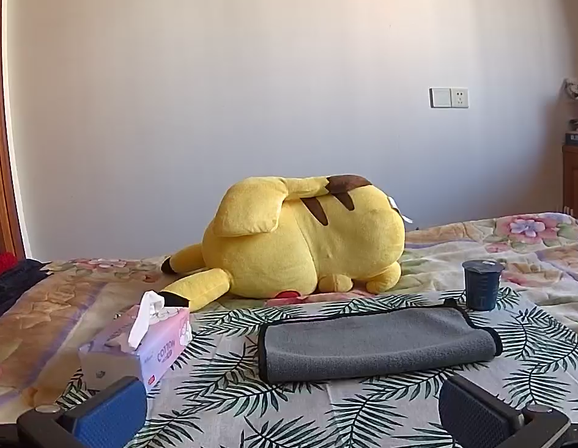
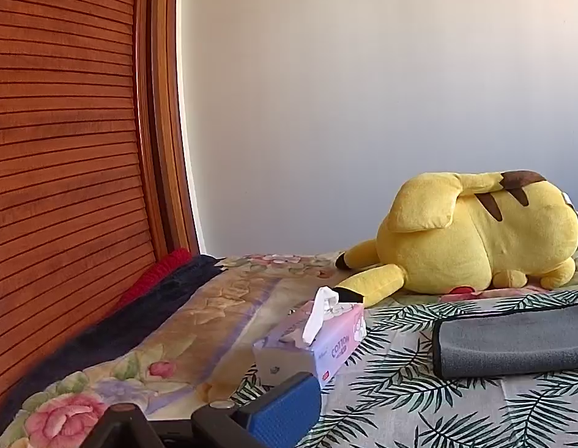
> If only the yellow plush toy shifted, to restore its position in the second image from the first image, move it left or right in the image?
right
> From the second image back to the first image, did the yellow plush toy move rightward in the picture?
no
